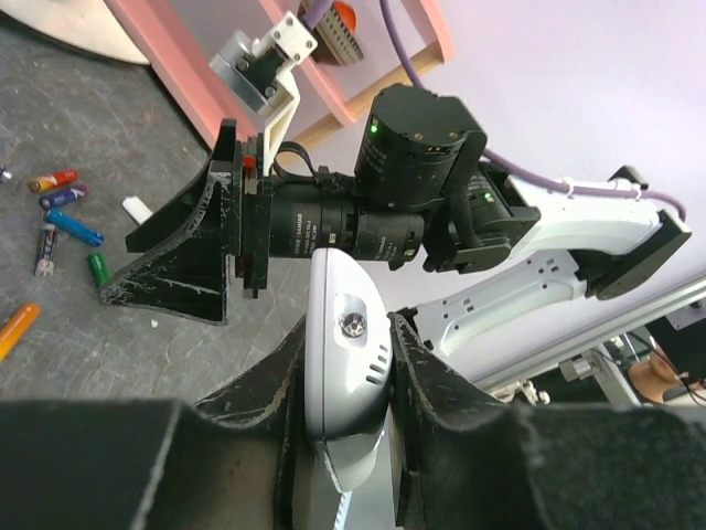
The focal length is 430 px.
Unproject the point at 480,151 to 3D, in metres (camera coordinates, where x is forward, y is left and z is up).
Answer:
(0.256, -0.071, 0.068)

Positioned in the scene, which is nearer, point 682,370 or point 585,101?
point 585,101

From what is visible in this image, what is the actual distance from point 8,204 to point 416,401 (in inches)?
13.60

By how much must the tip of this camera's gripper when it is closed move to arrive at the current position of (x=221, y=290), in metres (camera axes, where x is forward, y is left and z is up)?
(0.114, 0.082, 0.004)

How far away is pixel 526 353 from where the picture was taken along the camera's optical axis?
0.865 m

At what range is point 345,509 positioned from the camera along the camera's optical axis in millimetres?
466

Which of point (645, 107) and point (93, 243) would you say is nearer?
point (93, 243)

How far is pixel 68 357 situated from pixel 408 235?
23.8 cm

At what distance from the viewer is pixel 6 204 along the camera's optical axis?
29.8cm

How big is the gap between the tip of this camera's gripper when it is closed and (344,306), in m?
0.057

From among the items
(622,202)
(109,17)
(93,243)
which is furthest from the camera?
(109,17)

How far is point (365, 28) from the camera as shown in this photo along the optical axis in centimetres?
70.2

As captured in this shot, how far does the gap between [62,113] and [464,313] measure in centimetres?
45.4

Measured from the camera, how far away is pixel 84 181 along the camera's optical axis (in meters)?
0.375

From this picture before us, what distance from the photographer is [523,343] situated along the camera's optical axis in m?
0.858

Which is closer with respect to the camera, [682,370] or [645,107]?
[645,107]

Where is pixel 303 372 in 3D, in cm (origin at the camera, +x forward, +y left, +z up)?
(9.8, 1.3, -2.4)

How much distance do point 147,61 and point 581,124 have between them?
0.675 metres

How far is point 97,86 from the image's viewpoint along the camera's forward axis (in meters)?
0.462

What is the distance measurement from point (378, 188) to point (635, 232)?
28.9 cm

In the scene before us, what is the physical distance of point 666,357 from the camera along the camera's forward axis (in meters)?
0.898

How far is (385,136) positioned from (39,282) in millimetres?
253

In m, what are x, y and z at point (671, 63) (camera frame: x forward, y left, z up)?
(0.684, -0.498, 0.323)

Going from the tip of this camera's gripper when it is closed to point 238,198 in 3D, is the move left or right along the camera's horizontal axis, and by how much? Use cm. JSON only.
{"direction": "left", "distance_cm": 6.1}

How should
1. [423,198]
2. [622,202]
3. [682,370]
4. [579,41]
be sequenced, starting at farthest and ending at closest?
1. [682,370]
2. [579,41]
3. [622,202]
4. [423,198]

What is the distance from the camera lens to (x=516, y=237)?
12.90 inches

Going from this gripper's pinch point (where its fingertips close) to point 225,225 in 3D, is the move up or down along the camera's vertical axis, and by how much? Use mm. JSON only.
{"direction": "up", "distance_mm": 41}
